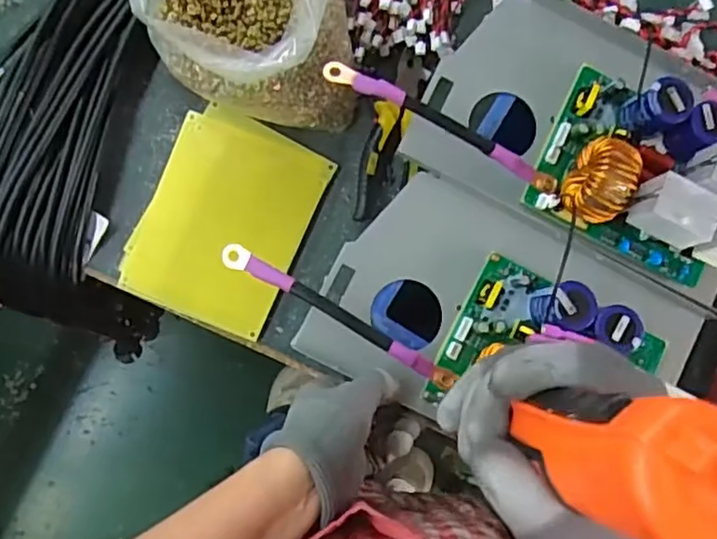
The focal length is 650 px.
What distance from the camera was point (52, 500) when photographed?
3.976 ft

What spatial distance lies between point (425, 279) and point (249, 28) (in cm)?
23.1

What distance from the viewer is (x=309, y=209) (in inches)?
22.29

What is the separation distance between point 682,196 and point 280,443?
1.001 feet

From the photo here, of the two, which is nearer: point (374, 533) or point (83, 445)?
point (374, 533)

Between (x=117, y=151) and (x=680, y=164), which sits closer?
(x=680, y=164)

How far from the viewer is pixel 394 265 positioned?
0.492 metres

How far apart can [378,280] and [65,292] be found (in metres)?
0.284

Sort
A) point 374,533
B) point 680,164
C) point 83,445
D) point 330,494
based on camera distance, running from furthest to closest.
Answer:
1. point 83,445
2. point 680,164
3. point 374,533
4. point 330,494

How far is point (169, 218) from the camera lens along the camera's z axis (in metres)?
0.549

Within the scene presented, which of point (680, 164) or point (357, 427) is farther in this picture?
point (680, 164)

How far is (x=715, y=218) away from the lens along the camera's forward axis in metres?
0.433

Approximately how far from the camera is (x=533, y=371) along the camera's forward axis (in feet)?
0.803

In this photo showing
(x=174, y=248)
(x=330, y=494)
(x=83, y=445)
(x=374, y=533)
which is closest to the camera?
(x=330, y=494)

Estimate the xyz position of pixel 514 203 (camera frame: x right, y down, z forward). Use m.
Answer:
(0.118, -0.049, 0.490)

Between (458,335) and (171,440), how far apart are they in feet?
3.225

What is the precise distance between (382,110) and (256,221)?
0.146 meters

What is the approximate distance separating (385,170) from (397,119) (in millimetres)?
45

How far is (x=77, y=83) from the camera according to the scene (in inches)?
20.92

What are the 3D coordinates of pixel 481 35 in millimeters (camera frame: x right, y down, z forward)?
(97, -185, 512)

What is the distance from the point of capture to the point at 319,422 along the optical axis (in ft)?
1.310

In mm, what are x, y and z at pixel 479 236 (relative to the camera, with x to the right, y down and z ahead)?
(92, -25, 492)

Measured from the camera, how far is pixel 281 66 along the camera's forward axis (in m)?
0.452
